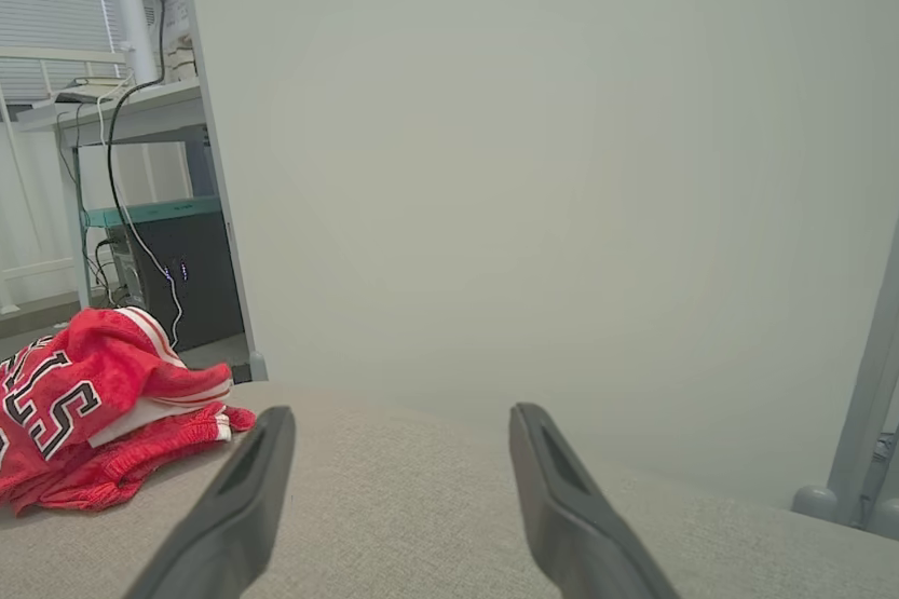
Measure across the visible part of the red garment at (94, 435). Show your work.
True span ≈ 13.1 cm
Edges: (39, 340), (130, 497)
Span in pixels = √((130 - 39)² + (497 - 340)²) = 181 px
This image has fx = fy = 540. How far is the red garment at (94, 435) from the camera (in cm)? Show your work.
Depth = focal length · true span / span in pixels = 540 · 13.1 / 181 = 39.1 cm
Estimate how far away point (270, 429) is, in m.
0.096
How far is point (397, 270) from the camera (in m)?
0.823
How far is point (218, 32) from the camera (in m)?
0.894
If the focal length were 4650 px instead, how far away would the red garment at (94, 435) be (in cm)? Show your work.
Depth = focal length · true span / span in pixels = 4650 · 13.1 / 181 = 336.5 cm
